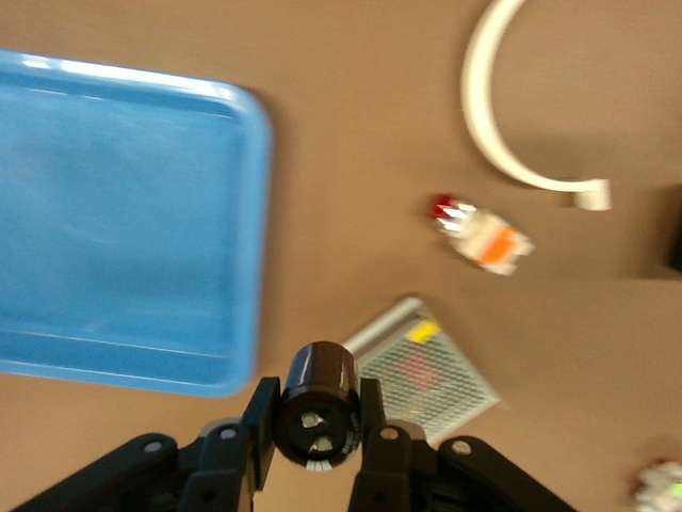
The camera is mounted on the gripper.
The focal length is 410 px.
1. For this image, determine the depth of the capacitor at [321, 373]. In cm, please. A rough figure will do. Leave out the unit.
15
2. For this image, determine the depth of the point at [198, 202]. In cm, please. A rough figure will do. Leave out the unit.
34
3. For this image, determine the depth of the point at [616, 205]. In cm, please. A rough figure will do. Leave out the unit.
34
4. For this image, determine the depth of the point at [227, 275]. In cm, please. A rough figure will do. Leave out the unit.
36
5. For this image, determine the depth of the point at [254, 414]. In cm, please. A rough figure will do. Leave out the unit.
13
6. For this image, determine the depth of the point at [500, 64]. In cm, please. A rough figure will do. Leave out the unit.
30
